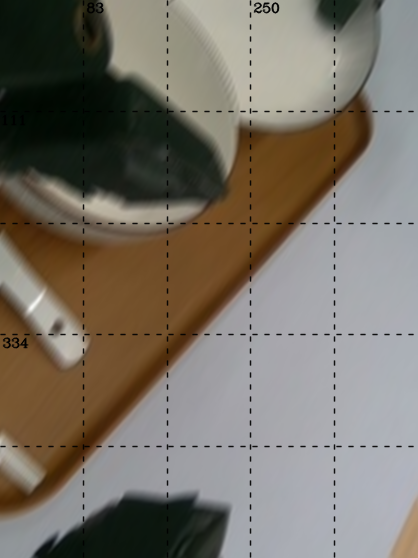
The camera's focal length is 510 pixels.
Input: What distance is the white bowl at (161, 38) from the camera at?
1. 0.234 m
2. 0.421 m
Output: 1
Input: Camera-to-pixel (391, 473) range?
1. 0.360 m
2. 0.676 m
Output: 1
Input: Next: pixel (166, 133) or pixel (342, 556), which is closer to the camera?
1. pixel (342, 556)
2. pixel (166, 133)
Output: 2
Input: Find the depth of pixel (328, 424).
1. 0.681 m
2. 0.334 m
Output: 2
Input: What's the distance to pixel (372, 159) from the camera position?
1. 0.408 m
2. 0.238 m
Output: 1
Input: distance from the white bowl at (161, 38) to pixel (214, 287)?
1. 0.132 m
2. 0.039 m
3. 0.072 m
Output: 1
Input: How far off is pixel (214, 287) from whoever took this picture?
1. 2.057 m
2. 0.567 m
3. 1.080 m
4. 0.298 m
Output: 4
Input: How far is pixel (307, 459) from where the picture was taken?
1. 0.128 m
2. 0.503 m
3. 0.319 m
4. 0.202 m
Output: 3
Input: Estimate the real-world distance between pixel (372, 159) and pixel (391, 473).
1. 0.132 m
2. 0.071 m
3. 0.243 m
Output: 3
